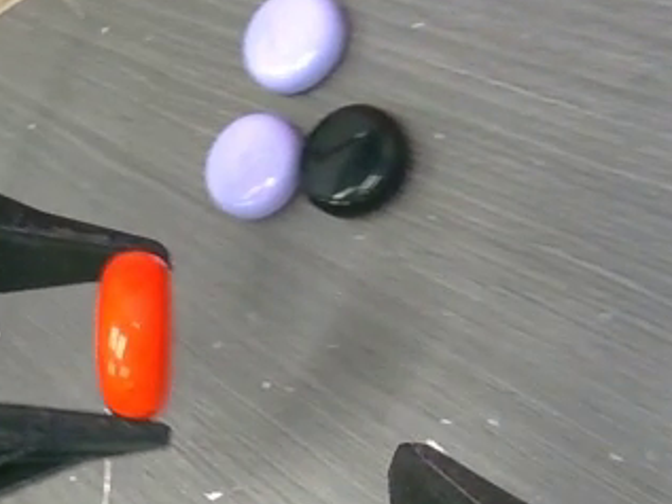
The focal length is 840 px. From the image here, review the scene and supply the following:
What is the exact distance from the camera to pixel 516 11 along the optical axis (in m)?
0.37

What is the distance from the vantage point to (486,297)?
342mm

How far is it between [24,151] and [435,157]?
263 mm

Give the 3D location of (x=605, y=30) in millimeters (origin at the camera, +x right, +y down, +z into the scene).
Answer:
(100, -82, 349)

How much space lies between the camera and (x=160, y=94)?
451 millimetres

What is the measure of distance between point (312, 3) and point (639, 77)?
5.57 inches

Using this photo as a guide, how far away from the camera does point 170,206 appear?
1.409 feet

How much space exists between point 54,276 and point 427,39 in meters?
0.20

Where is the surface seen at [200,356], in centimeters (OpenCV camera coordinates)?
(-6.6, 5.1, 39.8)

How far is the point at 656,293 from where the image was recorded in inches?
12.40

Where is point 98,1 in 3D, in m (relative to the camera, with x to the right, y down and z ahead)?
(-0.140, -0.147, 0.492)

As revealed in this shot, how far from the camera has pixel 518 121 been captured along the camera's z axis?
356mm

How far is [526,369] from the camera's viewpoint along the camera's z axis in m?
0.33

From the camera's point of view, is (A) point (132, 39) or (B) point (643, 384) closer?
(B) point (643, 384)

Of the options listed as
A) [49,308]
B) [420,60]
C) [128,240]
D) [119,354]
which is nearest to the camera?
[119,354]

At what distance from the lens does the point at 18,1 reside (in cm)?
52.9

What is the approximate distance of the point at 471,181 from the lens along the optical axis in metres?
0.36

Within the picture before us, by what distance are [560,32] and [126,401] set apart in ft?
0.77

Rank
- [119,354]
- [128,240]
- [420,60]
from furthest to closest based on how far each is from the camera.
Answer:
[420,60] → [128,240] → [119,354]

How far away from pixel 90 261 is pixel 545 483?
0.18 meters

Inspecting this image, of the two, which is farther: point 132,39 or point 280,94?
point 132,39

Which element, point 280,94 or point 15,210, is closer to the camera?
point 15,210

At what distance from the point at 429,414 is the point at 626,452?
0.07 m
